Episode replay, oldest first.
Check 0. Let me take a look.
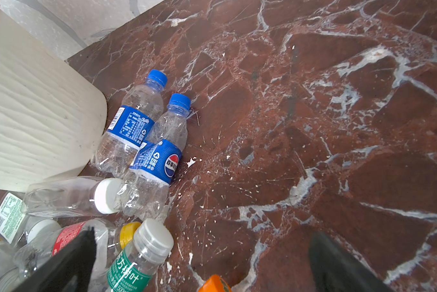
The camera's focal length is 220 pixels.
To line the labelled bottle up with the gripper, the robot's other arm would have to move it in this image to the right.
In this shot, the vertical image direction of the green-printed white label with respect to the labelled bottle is down.
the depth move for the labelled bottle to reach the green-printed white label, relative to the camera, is closer
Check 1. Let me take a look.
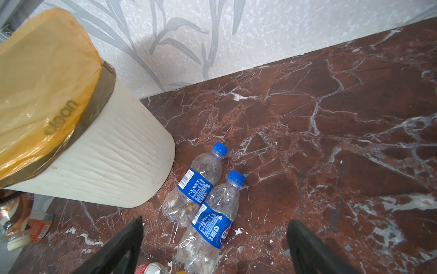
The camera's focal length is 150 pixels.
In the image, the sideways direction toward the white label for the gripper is left.
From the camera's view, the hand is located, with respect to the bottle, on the right.
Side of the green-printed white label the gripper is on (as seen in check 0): right
